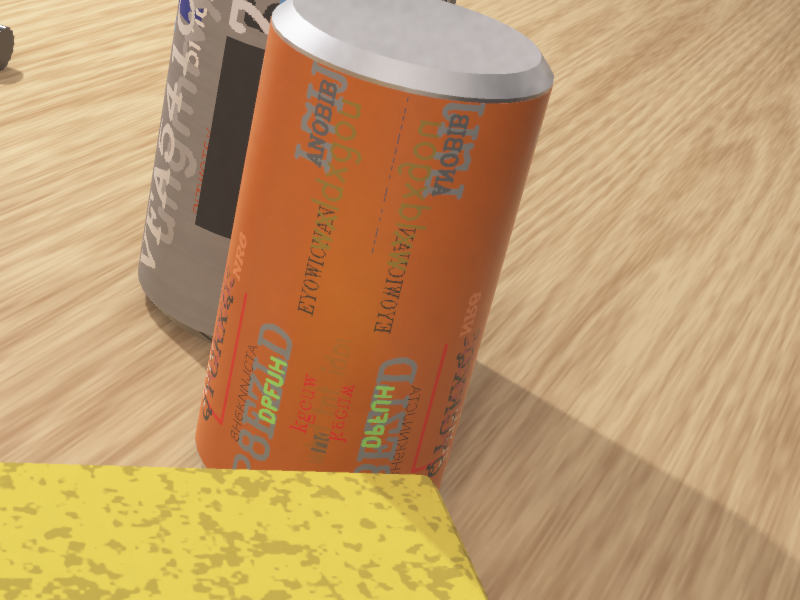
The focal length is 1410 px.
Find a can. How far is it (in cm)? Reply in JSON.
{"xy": [368, 235], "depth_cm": 30.9}
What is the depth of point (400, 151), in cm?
30.0
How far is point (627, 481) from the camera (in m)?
0.40
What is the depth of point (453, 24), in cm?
33.0
